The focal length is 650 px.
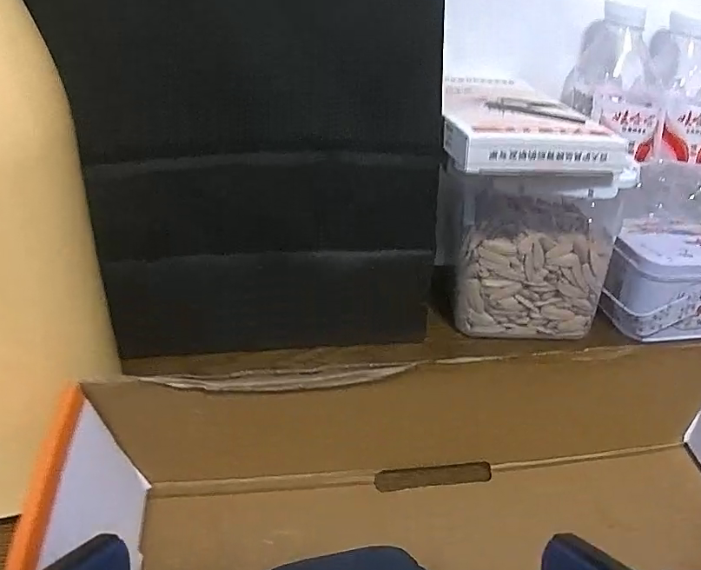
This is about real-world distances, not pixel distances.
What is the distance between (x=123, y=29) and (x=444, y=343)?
277 mm

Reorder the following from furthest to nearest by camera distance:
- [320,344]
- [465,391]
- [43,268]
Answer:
[320,344], [465,391], [43,268]

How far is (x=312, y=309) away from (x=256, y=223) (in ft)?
0.214

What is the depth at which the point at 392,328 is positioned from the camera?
0.414 meters

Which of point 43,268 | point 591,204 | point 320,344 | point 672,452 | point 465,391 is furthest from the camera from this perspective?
point 320,344

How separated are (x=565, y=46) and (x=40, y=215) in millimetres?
398

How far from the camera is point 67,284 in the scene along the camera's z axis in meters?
0.270

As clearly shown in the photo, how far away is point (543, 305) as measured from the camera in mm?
411

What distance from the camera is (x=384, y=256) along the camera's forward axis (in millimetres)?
394

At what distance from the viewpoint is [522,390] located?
0.290 metres

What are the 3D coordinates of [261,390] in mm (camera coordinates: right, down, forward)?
(-38, 44, 271)

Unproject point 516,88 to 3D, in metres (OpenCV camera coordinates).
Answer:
(0.117, -0.142, 0.438)

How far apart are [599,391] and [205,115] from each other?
25.5 centimetres

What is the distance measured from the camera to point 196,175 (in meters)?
0.364

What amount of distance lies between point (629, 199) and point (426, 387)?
282mm

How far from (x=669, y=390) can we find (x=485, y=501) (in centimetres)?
11.3

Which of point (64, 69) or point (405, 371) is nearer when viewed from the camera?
point (405, 371)

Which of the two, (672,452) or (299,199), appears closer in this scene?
(672,452)

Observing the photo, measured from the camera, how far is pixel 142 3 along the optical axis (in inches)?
12.66

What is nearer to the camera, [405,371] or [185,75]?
[405,371]

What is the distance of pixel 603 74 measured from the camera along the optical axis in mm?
449

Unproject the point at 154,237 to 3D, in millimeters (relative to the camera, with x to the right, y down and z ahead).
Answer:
(-117, -30, 377)

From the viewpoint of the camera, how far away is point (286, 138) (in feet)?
1.184
